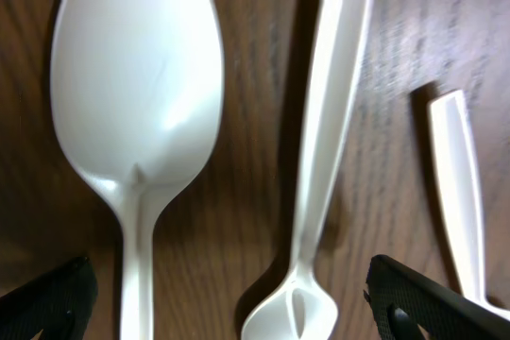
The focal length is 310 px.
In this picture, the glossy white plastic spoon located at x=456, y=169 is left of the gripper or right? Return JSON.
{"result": "right"}

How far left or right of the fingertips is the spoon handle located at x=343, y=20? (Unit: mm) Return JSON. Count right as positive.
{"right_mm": 27}

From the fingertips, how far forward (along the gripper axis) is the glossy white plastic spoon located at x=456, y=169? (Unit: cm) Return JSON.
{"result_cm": 1.3}

